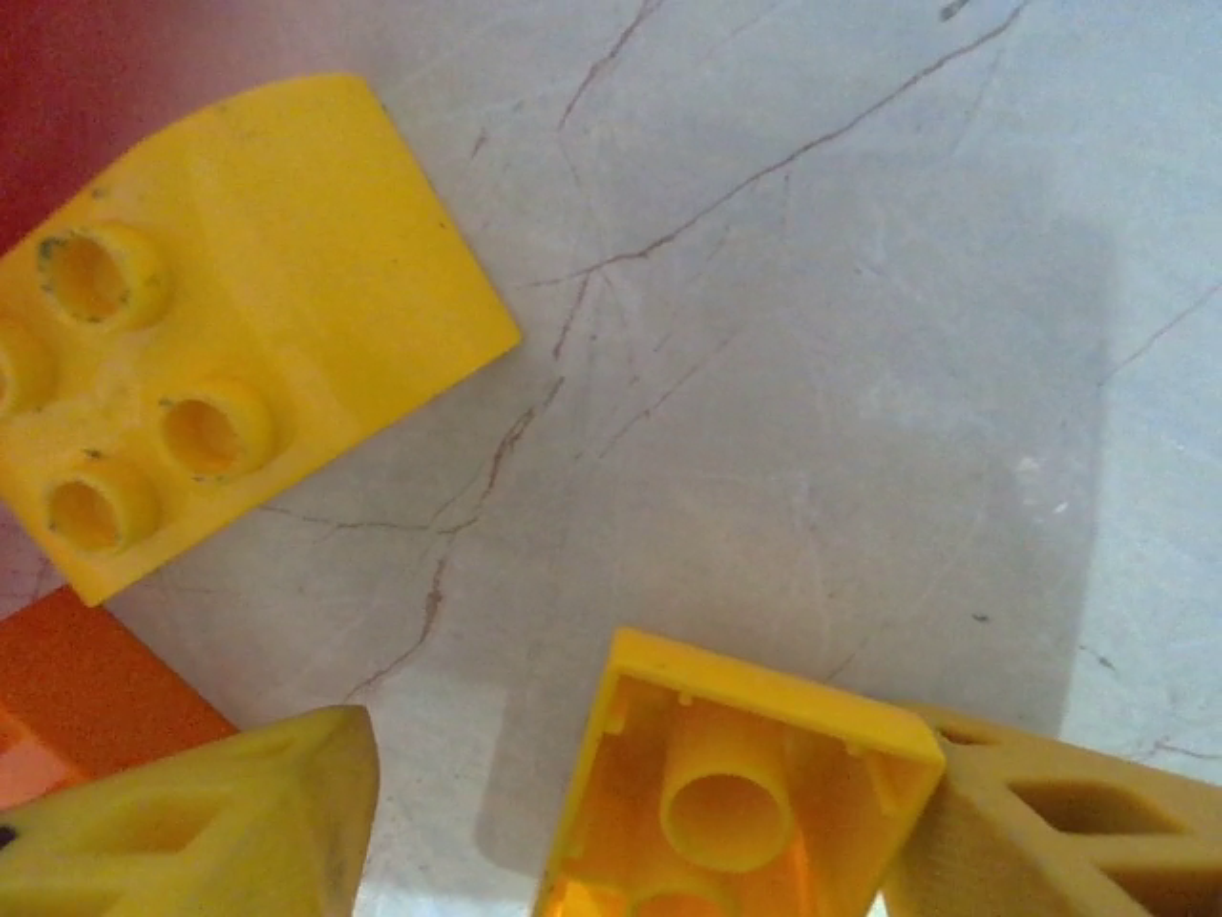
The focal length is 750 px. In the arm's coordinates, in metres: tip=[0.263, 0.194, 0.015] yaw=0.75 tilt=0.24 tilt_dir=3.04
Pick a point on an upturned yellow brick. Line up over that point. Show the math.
Upturned yellow brick: at (736, 793)
Spot straight below the gripper: (613, 744)
Gap right in the picture: about 0.015 m
Gap up in the picture: about 0.004 m
Picture right, in the arm's axes = (cos(yaw), sin(yaw)) = (cos(0.75), sin(0.75)) = (0.732, 0.682)
Picture up, in the arm's axes = (-sin(yaw), cos(yaw)) = (-0.682, 0.732)
Move = gap right * picture right + gap up * picture up = 0.015 * (0.732, 0.682) + 0.004 * (-0.682, 0.732) = (0.008, 0.013) m
New position = tip + move = (0.263, 0.194) + (0.008, 0.013) = (0.271, 0.207) m
Length of the move = sqrt(0.008^2 + 0.013^2) = 0.015 m
Lined up to begin with (within 0.02 m)? 0.015 < 0.02, so yes
